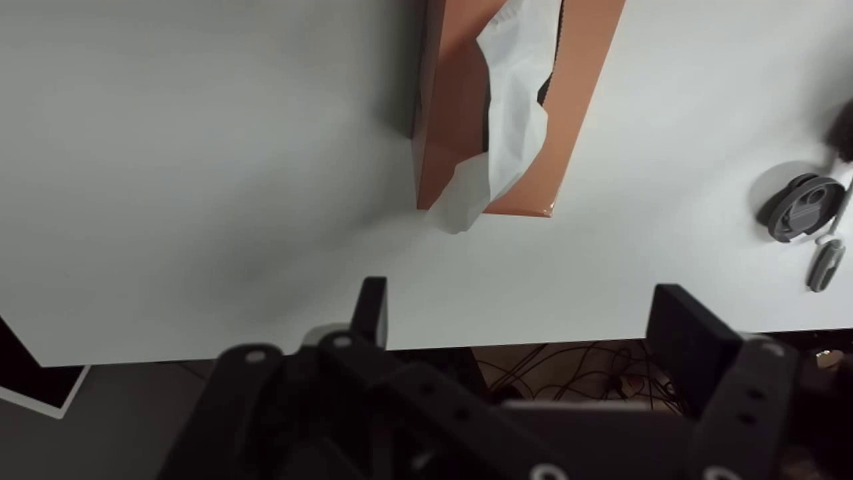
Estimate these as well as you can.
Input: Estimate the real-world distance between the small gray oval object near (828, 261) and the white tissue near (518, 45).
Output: around 0.642 m
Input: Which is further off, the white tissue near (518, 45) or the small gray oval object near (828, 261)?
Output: the small gray oval object
